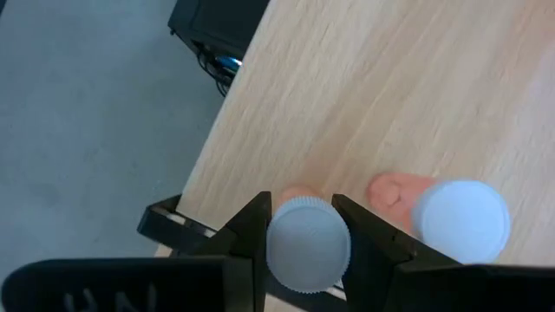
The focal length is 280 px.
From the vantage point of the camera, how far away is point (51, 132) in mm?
1041

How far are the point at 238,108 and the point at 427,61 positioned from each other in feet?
0.327

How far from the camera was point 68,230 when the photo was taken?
103.4 cm

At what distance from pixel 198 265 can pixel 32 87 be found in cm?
139.6

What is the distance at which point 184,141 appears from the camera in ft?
3.321

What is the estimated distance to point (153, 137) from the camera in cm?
101.7

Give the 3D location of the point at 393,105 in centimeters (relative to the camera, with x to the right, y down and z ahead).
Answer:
(5.7, -2.7, 14.1)

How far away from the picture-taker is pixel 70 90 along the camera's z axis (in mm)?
1037

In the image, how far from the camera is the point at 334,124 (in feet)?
0.465

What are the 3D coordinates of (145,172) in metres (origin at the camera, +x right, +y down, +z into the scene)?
(-0.490, 0.047, 1.018)

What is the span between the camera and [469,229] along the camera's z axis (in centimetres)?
8.3

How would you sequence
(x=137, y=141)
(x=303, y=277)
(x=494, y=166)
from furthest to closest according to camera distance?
(x=137, y=141) > (x=494, y=166) > (x=303, y=277)

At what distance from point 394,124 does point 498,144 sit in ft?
0.172

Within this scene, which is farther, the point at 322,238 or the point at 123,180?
the point at 123,180

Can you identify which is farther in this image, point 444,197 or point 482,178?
point 482,178

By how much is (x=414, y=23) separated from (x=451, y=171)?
0.077m

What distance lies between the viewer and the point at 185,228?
4.70 inches

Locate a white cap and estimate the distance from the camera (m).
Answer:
(308, 243), 0.083 m
